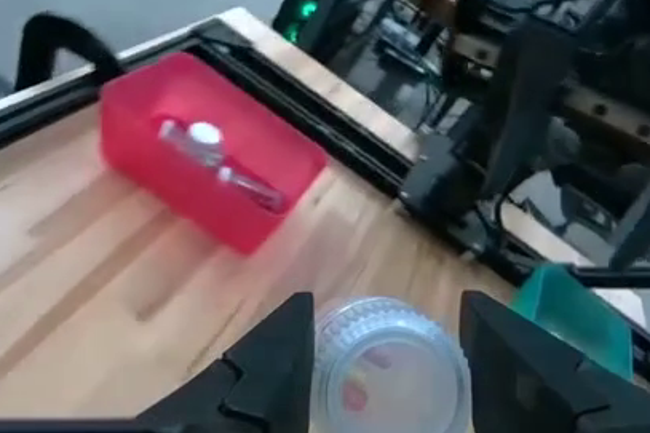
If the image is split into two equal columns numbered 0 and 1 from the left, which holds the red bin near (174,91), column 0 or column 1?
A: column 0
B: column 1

A

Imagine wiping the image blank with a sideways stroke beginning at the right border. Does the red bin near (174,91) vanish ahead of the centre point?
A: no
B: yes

A

